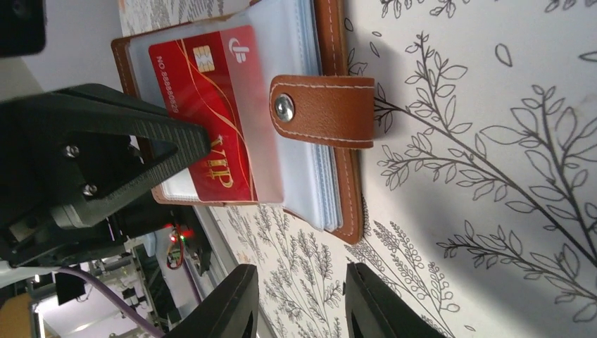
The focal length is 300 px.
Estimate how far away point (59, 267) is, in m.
0.301
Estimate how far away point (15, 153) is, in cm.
13.2
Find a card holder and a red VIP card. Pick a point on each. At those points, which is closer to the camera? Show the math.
Card holder: pixel (330, 122), depth: about 9.4 cm
Red VIP card: pixel (191, 60), depth: about 13.9 cm
Comparison: 9.4 < 13.9
Answer: card holder
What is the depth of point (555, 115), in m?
0.062
